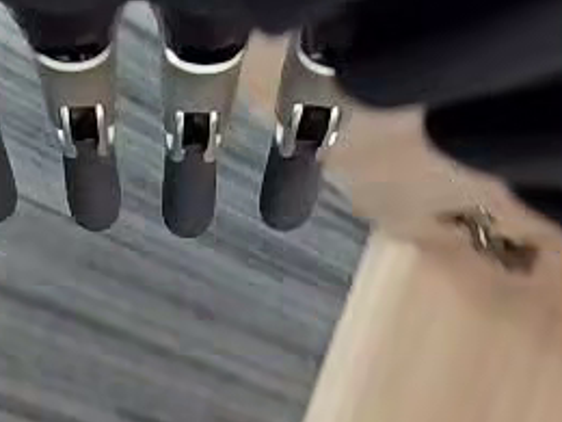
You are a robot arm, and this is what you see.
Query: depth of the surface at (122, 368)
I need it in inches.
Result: 24.2 inches or so.
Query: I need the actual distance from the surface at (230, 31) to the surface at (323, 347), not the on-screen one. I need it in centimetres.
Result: Around 66.1 centimetres, point to point.
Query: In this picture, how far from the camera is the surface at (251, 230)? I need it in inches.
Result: Around 27.7 inches.
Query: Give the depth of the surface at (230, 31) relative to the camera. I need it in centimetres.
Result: That's 11.1 centimetres.
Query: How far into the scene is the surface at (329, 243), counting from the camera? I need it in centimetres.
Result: That's 75.6 centimetres.
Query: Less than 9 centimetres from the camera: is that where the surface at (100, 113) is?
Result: No.
